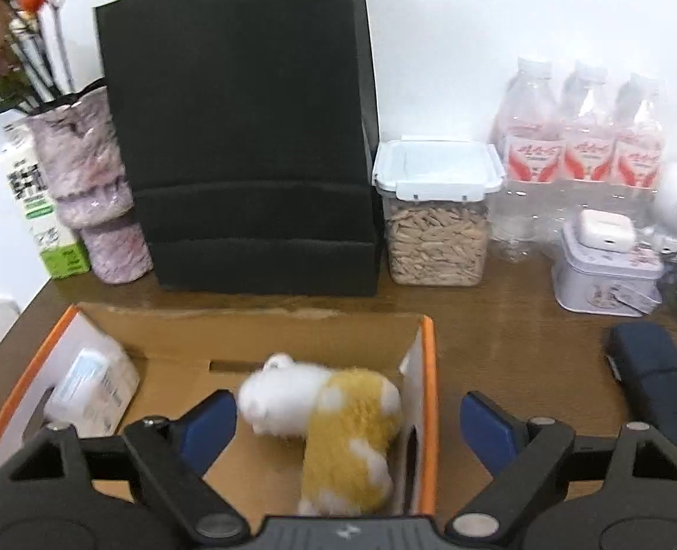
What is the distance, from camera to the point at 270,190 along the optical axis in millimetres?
397

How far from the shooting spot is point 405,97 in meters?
0.425

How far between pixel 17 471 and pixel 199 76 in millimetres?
352

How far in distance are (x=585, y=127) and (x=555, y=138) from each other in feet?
0.125

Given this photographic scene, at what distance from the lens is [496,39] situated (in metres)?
0.366

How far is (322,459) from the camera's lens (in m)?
0.253

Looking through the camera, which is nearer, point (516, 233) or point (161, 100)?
point (161, 100)

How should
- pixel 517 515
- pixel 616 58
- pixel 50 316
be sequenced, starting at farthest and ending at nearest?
pixel 50 316
pixel 616 58
pixel 517 515

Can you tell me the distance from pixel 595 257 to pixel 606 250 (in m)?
0.017

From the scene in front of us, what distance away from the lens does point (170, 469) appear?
70mm

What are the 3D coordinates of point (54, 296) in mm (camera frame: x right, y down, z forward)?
(-389, 26, 509)

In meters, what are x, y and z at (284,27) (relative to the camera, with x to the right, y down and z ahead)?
(-0.043, -0.193, 0.299)

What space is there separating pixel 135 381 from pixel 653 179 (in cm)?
55.8

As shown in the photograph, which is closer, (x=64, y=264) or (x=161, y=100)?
(x=161, y=100)

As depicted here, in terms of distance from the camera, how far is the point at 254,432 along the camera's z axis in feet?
1.069

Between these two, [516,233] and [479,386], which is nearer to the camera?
[479,386]

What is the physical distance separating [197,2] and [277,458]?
0.371 m

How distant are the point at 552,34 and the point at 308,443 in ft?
1.396

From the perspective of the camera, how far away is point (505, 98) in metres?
0.388

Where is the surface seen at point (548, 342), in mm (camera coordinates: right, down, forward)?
(194, 61, 368)

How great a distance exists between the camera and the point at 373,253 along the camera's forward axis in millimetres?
417

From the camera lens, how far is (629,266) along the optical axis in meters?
0.349

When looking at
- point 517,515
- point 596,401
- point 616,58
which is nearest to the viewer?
point 517,515
